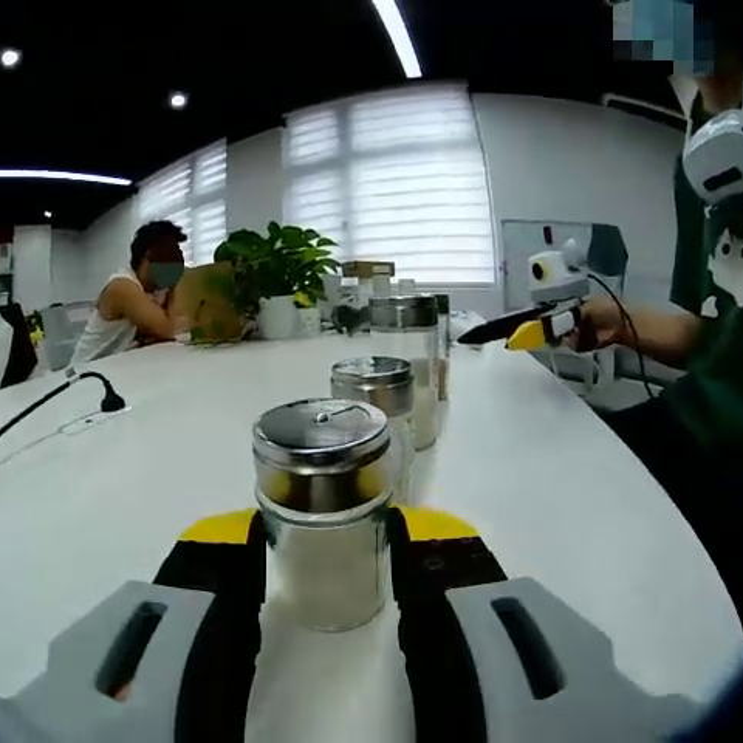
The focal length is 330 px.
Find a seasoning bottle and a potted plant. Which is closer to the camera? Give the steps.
Seasoning bottle: at (376, 380), depth ~ 15.4 cm
Potted plant: at (280, 263), depth ~ 87.3 cm
Compare the depths: 15.4 < 87.3
Closer: seasoning bottle
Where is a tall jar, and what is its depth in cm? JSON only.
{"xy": [322, 463], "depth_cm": 8.8}
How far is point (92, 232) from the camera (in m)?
3.709
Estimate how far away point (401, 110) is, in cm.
197.3
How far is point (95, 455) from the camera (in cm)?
25.0
